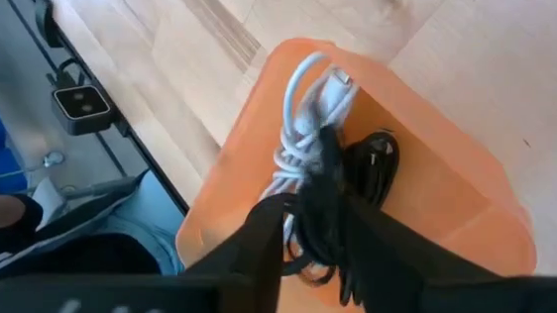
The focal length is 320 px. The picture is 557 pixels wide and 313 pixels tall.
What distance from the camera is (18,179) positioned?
2.414 meters

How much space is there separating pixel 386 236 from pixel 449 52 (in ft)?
0.387

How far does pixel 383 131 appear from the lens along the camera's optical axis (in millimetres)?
178

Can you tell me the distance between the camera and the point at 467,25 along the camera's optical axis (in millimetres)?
144

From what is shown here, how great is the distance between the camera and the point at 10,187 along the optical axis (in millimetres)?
2394

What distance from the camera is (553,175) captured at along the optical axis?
0.463ft

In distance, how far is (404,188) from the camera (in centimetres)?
18.6

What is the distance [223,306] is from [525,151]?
162mm

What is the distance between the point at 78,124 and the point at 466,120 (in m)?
0.344

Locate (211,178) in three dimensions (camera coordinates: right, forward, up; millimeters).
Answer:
(-38, 185, -13)

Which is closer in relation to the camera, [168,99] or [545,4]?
[545,4]

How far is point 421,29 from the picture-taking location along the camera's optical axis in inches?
6.13

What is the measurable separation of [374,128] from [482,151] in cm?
5.6

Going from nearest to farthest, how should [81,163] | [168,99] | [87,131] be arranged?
[168,99] < [87,131] < [81,163]

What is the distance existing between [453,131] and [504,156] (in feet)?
0.083

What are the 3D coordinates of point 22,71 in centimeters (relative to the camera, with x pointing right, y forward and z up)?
(-201.6, 251.5, 66.6)

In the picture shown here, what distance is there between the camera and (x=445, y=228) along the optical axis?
178 millimetres

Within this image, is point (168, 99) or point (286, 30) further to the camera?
point (168, 99)

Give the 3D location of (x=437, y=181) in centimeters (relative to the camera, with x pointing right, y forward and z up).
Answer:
(8.7, 17.4, -1.4)

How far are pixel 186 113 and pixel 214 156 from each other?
47 mm

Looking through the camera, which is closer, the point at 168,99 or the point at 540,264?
the point at 540,264

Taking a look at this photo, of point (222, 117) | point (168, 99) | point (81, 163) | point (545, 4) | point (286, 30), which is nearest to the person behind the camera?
point (545, 4)

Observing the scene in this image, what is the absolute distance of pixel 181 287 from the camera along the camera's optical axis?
34 mm
